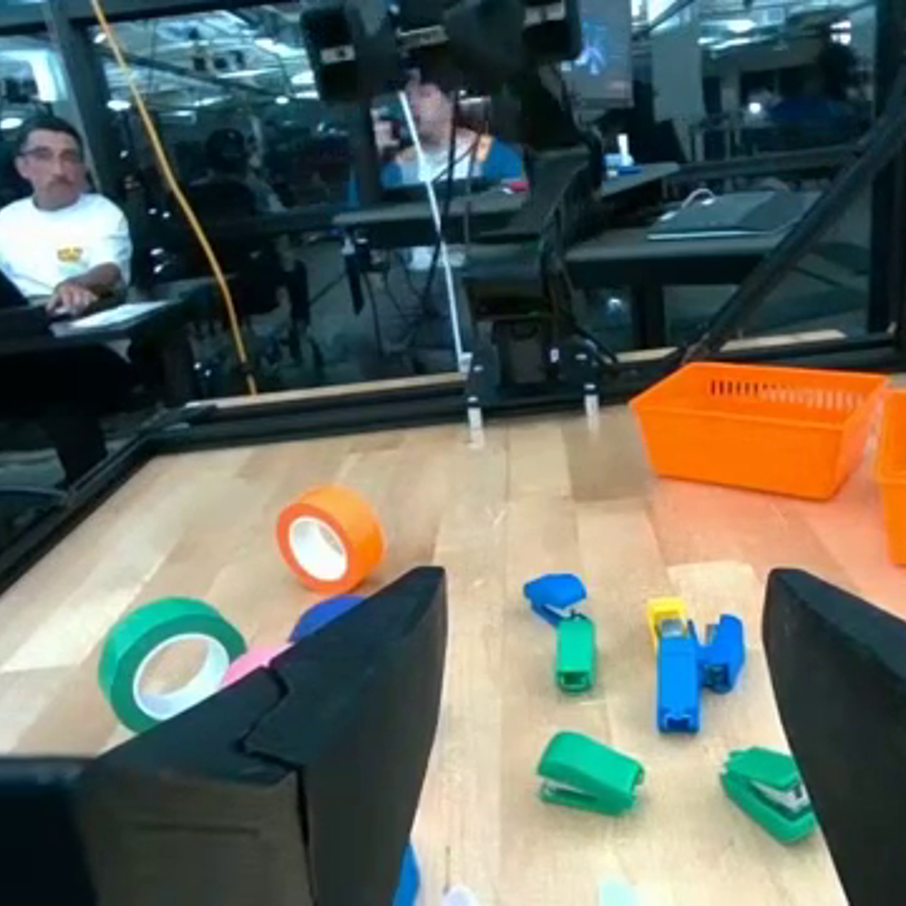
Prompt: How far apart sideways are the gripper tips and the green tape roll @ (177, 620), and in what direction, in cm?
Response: left 16.9

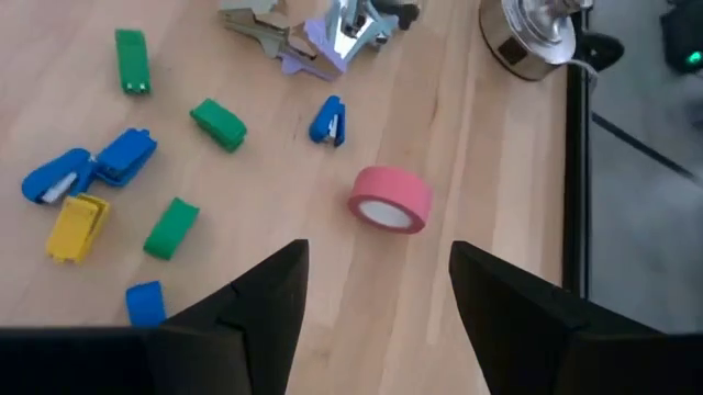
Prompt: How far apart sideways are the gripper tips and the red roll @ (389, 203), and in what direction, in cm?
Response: right 1.6

